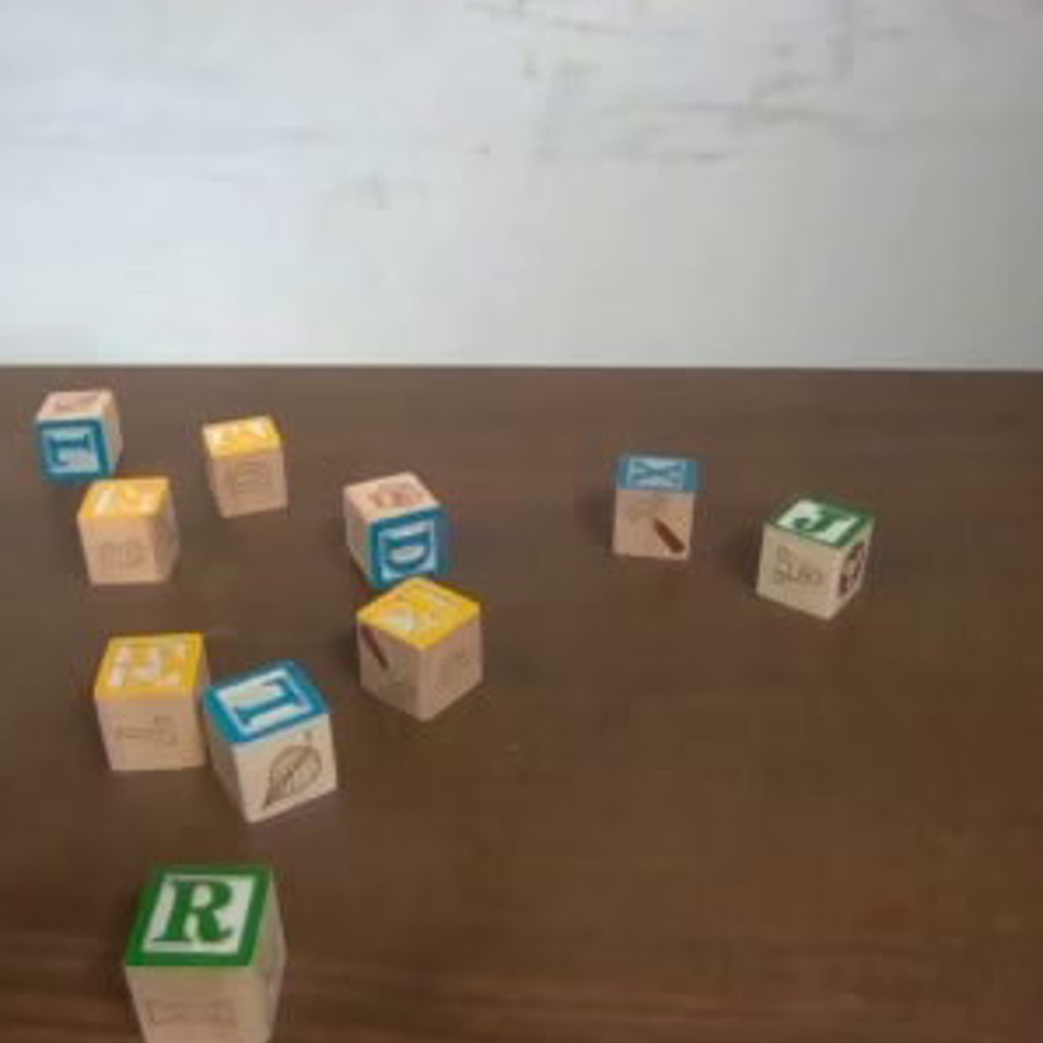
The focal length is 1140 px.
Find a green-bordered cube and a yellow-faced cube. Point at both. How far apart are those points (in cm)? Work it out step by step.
Green-bordered cube: pixel (208, 922), depth ≈ 26.6 cm
Yellow-faced cube: pixel (418, 628), depth ≈ 36.8 cm
Difference in the image plane ≈ 7.4 cm
Depth difference = 36.8 − 26.6 = 10.2 cm
Straight-line distance = √(difference in the image plane² + depth difference²) = √(7.4² + 10.2²) = 12.6 cm
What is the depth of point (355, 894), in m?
0.312
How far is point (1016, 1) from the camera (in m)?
0.528
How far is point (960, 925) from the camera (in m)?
0.298
